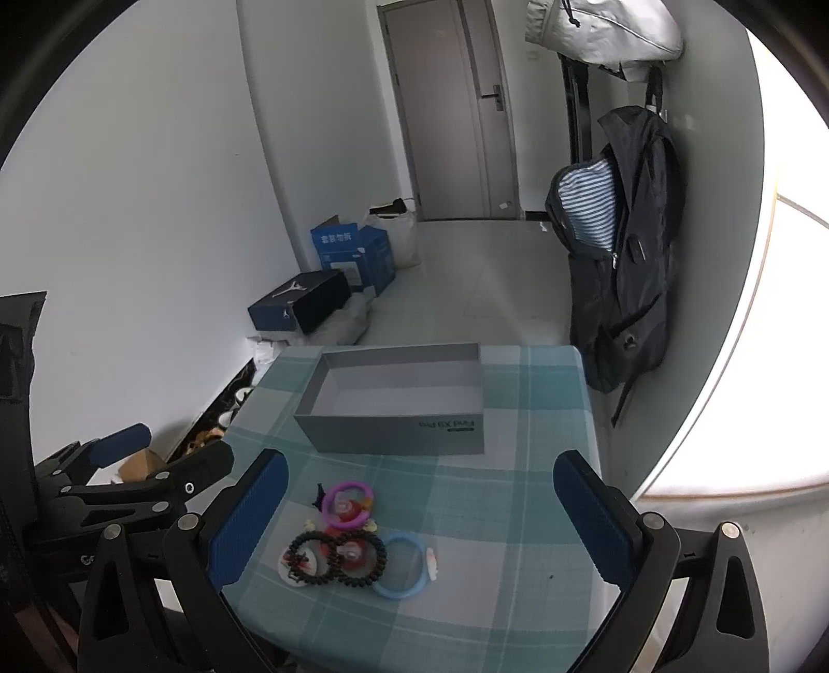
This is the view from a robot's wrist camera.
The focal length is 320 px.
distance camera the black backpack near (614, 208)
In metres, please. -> 0.375 m
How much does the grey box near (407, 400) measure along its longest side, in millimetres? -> 197 mm
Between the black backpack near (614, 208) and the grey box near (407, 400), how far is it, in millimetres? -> 408 mm
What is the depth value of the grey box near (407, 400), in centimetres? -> 36.4 cm
